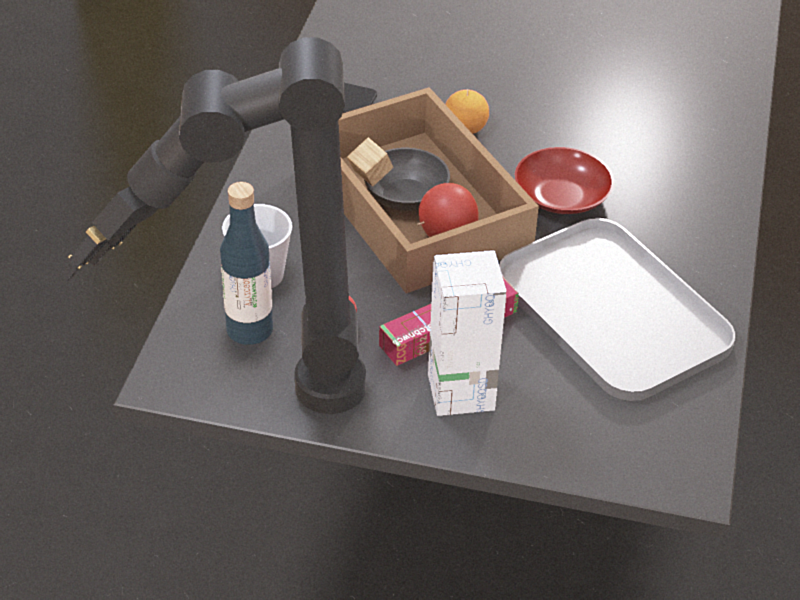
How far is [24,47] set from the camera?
373.6cm

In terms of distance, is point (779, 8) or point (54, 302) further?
point (54, 302)

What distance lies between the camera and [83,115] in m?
3.545

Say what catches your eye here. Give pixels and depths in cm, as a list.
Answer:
- box (466, 332): 177.5 cm
- bottle (246, 271): 186.2 cm

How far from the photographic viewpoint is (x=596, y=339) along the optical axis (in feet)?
6.452

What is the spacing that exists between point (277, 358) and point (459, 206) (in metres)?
0.324

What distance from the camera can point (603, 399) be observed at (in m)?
1.895

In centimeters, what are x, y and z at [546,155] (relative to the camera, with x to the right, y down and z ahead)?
(21.2, -20.9, 220.6)

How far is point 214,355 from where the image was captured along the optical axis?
1935 mm

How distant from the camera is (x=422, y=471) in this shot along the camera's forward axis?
1.823m

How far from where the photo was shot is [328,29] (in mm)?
2467

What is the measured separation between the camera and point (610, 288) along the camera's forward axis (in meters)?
2.036

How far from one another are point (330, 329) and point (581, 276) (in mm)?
424

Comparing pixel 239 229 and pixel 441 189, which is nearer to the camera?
pixel 239 229

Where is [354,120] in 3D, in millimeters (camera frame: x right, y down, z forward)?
(-65, -257, 2186)

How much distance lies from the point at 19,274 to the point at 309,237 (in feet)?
5.290

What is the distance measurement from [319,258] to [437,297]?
157mm

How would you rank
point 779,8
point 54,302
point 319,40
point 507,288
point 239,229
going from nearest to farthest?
point 319,40 → point 239,229 → point 507,288 → point 779,8 → point 54,302
